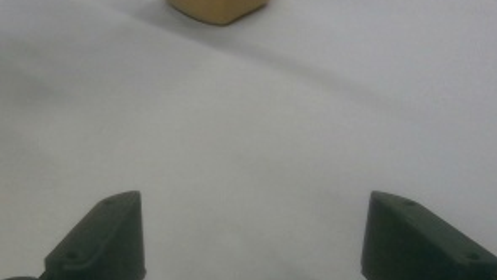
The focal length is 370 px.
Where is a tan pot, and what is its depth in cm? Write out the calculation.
Location: (216, 5)
Edges: (172, 6), (261, 6)
Size in the image = 261 - 172 = 89 px
True size: about 6.1 cm
Distance from the camera = focal length * true size / size in the image = 370 * 6.1 / 89 = 25.4 cm
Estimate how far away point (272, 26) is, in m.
0.240
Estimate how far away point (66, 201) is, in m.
0.160
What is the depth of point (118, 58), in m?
0.229
